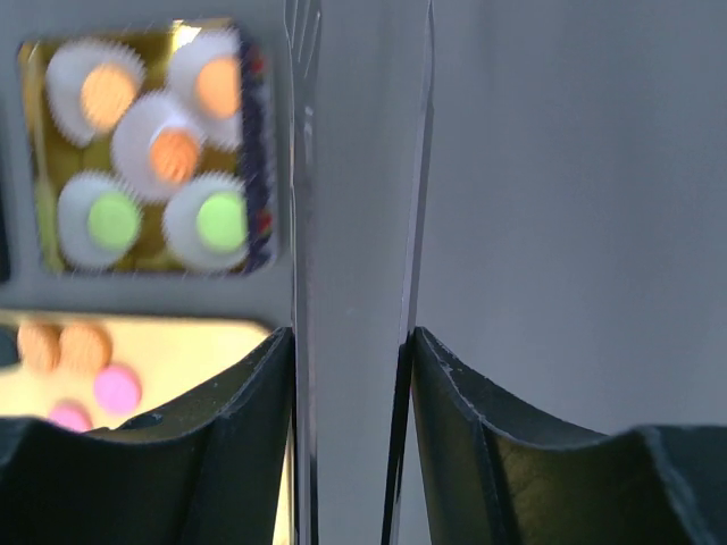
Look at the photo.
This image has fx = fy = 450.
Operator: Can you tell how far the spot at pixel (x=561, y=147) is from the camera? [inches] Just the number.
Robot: 12.1
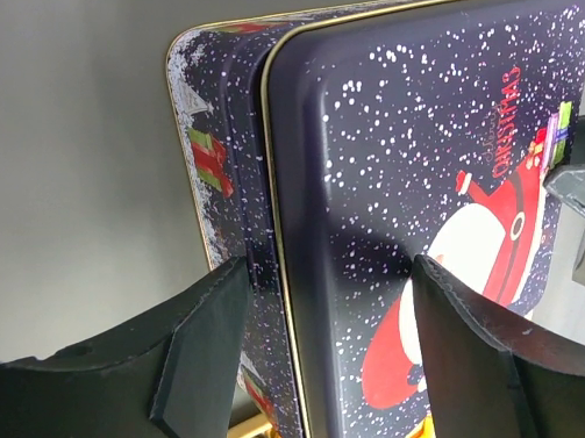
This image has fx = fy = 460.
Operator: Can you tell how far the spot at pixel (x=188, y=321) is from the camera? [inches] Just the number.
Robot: 3.7
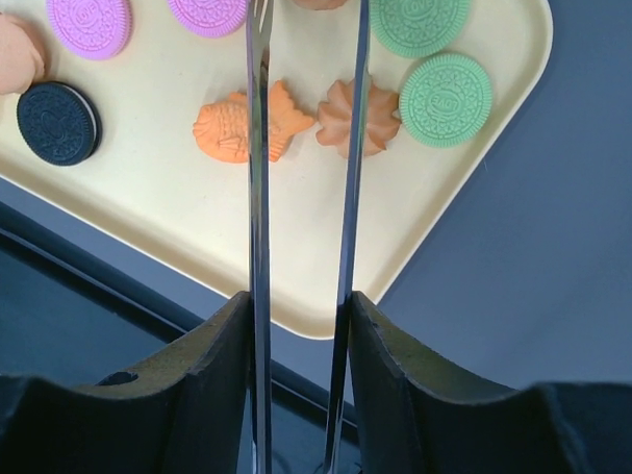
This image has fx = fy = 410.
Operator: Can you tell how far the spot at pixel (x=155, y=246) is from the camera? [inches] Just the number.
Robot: 10.3
